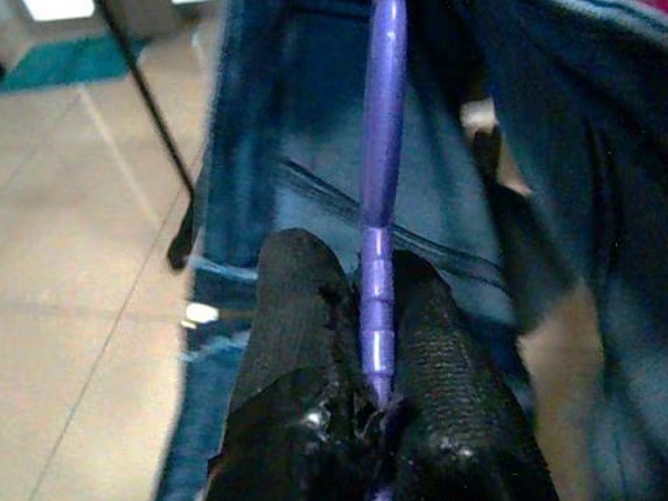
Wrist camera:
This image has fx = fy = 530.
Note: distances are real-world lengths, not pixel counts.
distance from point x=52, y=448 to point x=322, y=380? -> 96.9 centimeters
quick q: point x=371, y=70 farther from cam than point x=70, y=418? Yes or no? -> No
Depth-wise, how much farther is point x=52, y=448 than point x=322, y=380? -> 79.2 centimeters
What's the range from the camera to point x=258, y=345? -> 6.8 centimeters
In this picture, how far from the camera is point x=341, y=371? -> 6.5 centimeters
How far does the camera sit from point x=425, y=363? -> 6.3 centimeters
